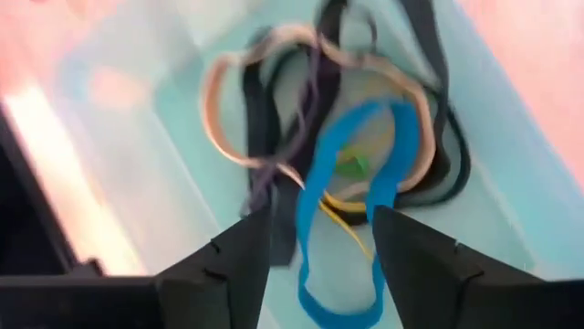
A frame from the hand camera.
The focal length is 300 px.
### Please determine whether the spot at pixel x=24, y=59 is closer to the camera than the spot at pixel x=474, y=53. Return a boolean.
false

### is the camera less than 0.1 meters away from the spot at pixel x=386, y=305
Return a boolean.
false

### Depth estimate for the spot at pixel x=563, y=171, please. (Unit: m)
0.16

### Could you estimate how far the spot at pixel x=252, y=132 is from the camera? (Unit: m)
0.18

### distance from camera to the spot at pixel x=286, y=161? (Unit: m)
0.16

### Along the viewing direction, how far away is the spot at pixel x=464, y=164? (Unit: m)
0.16

